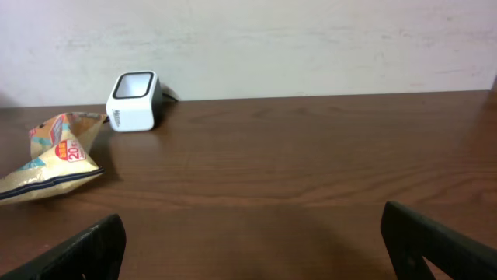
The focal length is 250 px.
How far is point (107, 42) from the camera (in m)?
0.550
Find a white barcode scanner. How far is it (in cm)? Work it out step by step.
Pixel: (133, 107)
Edges: (107, 103), (161, 99)
Span in the image = sqrt((161 - 107)**2 + (103 - 99)**2) = 54 px
Real span ~ 10.3 cm
Distance from the camera = focal length * real span / span in the image = 250 * 10.3 / 54 = 47.7 cm
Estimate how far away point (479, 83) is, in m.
0.576
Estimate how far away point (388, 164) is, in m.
0.371
